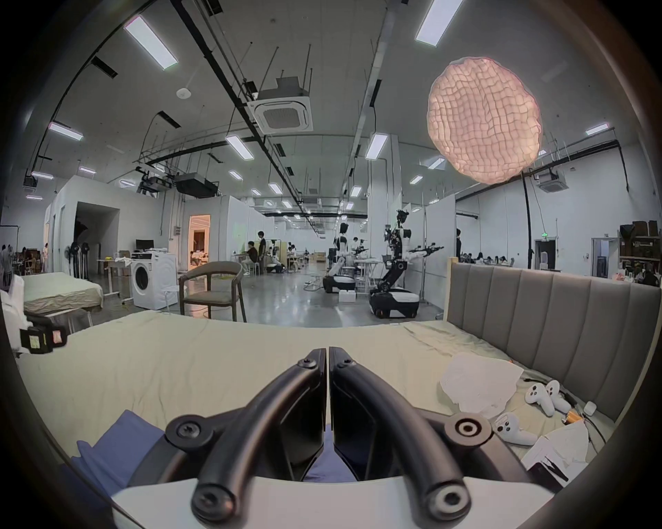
Question: The spot at (218, 293) is how far from the camera?
Answer: ~1.68m

Question: For this image, determine the depth of the spot at (327, 97).
Answer: ~3.96m

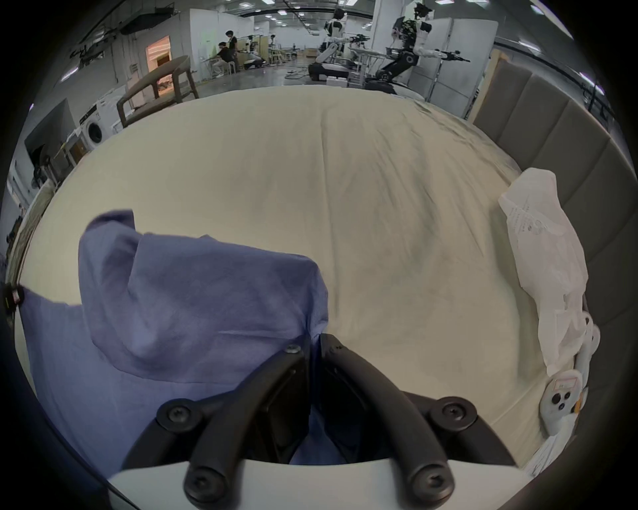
Question: The spot at (289, 211) is how far from the camera?
Answer: ~0.14m

Question: For this image, determine the depth of the spot at (452, 353).
Answer: ~0.10m

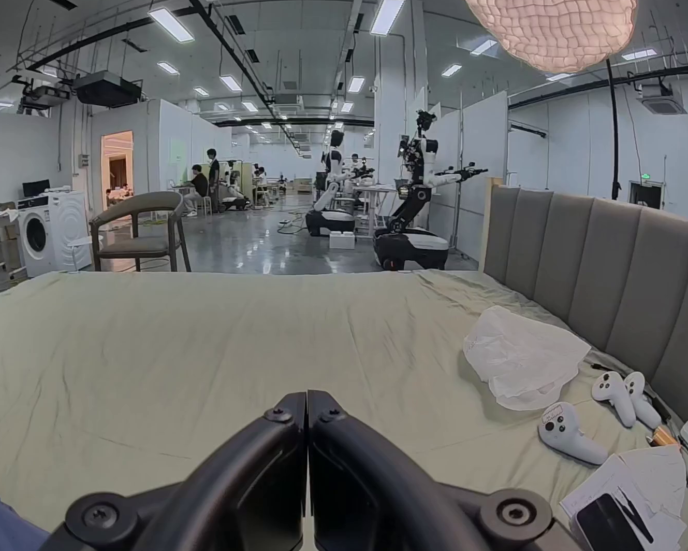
Question: The spot at (316, 239) is how far from the camera?
Answer: ~4.11m

Question: For this image, determine the depth of the spot at (70, 199).
Answer: ~1.98m

